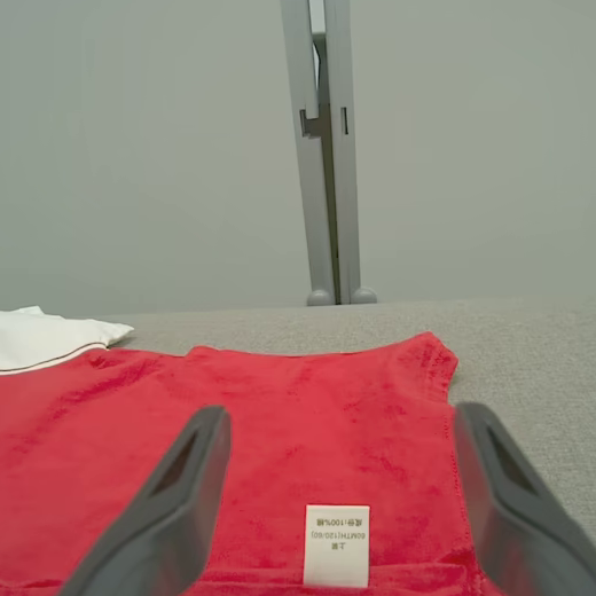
- the white care label, width
Report lengths in metres.
- 0.025 m
- How far off is the white care label from whoever took this picture in metres?
- 0.227 m
